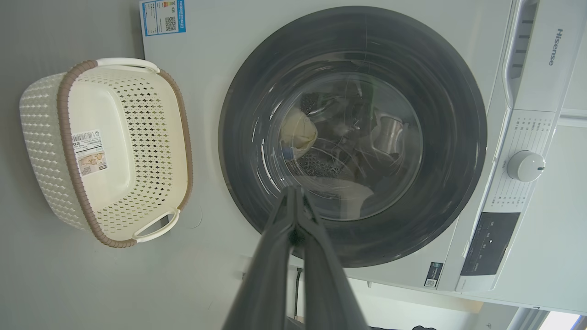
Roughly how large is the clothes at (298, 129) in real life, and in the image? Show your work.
Real size ≈ 9.1 cm
Edges: (281, 148), (309, 119)
Size in the image = √((309 - 281)² + (148 - 119)²) = 40 px
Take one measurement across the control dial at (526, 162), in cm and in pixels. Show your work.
Real size ≈ 5.2 cm
Edges: (520, 181), (530, 151)
Size in the image = √((530 - 520)² + (181 - 151)²) = 32 px
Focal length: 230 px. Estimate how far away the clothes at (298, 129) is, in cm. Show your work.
Depth = focal length × real size / size in the image = 230 × 9.1 / 40 = 52.3 cm
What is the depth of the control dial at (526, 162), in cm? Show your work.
Depth = focal length × real size / size in the image = 230 × 5.2 / 32 = 37.4 cm
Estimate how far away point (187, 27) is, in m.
0.449
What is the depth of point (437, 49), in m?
0.358
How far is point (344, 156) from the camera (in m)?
0.489
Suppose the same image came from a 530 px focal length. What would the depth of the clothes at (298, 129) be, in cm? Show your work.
Depth = focal length × real size / size in the image = 530 × 9.1 / 40 = 120.6 cm
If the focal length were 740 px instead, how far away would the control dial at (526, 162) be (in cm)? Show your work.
Depth = focal length × real size / size in the image = 740 × 5.2 / 32 = 120.2 cm
